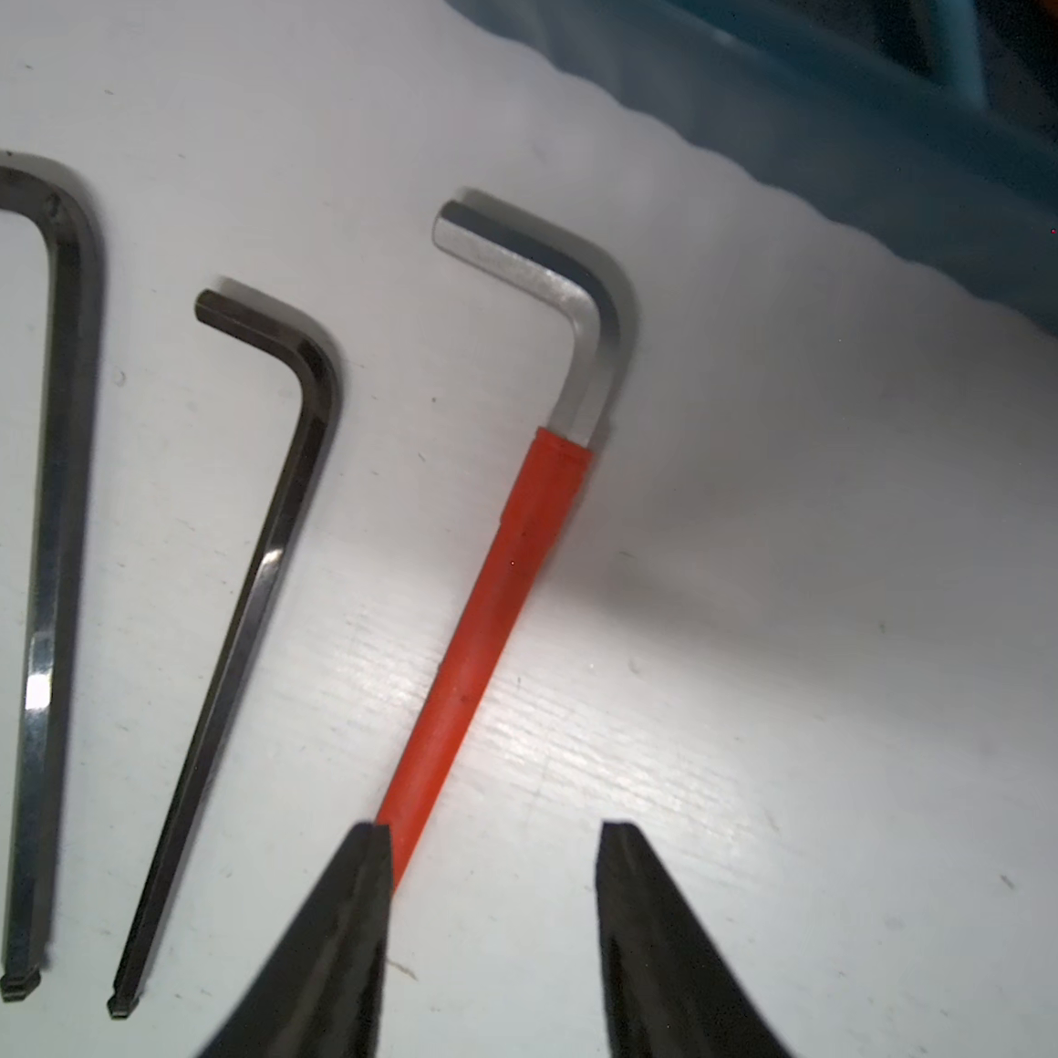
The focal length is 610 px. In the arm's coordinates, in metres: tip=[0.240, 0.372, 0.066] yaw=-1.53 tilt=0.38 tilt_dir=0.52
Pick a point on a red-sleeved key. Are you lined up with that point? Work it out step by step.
Red-sleeved key: pixel (492, 606)
Where the gripper would land: (527, 690)
Gap right in the image ≈ -0.008 m
Gap up in the image ≈ 0.021 m
Image right, in the arm's axes = (cos(yaw), sin(yaw)) = (cos(-1.53), sin(-1.53)) = (0.041, -0.999)
Image up, in the arm's axes = (-sin(yaw), cos(yaw)) = (0.999, 0.041)
Move = gap right × image right + gap up × image up = -0.008 × (0.041, -0.999) + 0.021 × (0.999, 0.041) = (0.021, 0.009) m
Goal = tip + move = (0.240, 0.372) + (0.021, 0.009) = (0.261, 0.381) m
Length of the move = √(0.021² + 0.009²) = 0.023 m
Lined up (within 0.02 m)? 0.023 ≥ 0.02, so no
